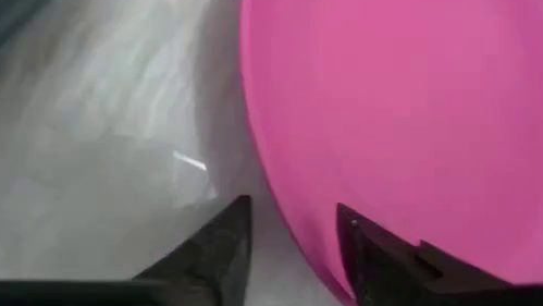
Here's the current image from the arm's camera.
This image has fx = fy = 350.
Prompt: Find the distance between the surface at (307, 87) and the camera. (Unit: cm) Digits only.
Response: 11.2

Prompt: Tell me if the surface at (49, 8) is beyond 5 cm from the camera. Write 1 for yes and 0 for no.
Response: 1

Prompt: Who's closer to the camera, the surface at (328, 231) or the surface at (14, 84)?
Response: surface at (14, 84)

Prompt: Verify: the surface at (208, 56) has smaller depth from the camera than the surface at (521, 88). Write 1 for yes and 0 for no.
Response: 1

Prompt: Can you tell how far the surface at (99, 209) is from the camera? (Unit: cm) Digits only.
Response: 9.4

